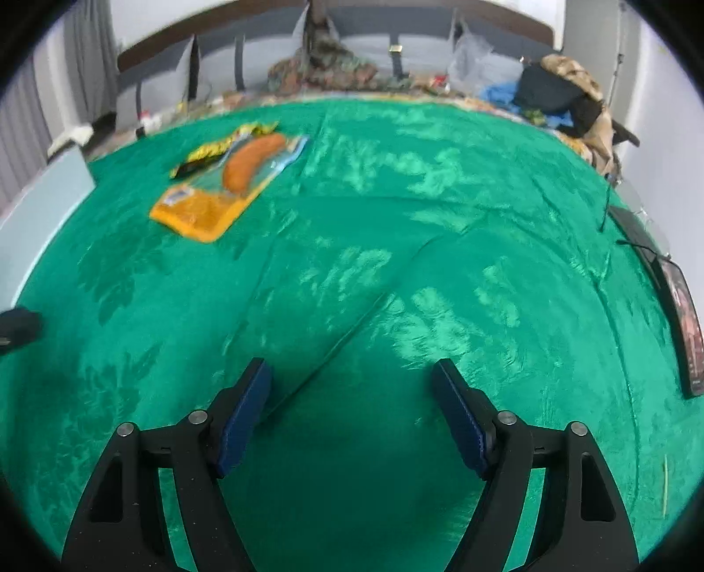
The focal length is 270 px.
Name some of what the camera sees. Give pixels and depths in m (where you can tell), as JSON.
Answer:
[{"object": "sausage packet", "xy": [224, 187], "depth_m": 0.213}, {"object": "dark phone-like slab", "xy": [680, 326]}, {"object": "yellow packet", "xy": [220, 148], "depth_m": 0.263}]

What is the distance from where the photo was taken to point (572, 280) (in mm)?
152

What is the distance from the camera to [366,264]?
0.532ft

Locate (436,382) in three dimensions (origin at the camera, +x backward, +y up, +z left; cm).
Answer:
(-10.9, -4.0, -3.8)

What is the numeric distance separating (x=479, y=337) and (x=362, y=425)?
0.247 feet

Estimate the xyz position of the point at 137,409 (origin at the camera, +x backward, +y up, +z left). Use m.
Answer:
(-0.105, -0.065, 0.116)

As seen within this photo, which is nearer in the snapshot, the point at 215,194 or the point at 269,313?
the point at 269,313

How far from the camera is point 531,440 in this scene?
57mm

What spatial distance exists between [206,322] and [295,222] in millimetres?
94

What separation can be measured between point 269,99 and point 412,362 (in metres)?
0.977

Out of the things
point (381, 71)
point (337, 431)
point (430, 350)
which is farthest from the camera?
point (381, 71)

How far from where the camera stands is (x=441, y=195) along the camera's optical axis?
0.208m

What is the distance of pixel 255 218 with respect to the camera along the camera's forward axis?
0.638ft

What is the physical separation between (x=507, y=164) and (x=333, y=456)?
334 mm

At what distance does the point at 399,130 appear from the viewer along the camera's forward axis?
305 millimetres

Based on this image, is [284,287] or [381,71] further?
[381,71]

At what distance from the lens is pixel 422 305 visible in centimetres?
14.4

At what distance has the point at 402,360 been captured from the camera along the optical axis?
12.6cm
